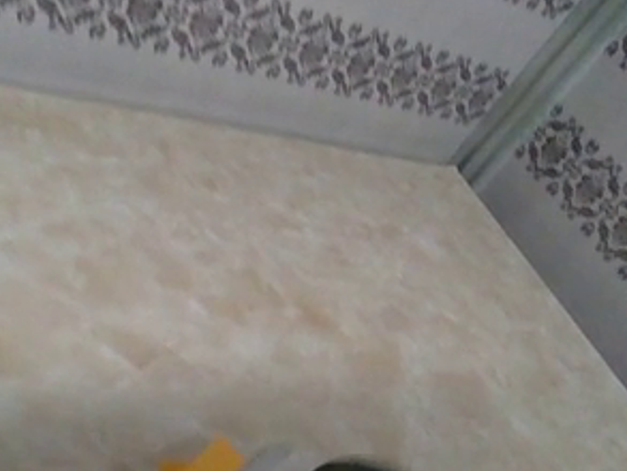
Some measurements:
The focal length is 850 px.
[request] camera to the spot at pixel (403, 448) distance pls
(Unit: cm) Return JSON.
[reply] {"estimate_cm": 55.5}
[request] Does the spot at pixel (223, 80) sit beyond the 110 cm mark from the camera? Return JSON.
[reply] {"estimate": false}
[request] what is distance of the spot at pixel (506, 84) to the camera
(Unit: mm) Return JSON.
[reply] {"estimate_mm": 952}
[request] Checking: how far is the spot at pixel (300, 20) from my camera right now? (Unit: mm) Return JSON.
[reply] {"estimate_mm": 753}
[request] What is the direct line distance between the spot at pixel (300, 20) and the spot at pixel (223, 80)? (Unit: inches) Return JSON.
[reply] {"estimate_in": 3.2}
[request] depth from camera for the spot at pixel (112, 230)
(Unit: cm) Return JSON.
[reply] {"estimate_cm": 55.4}
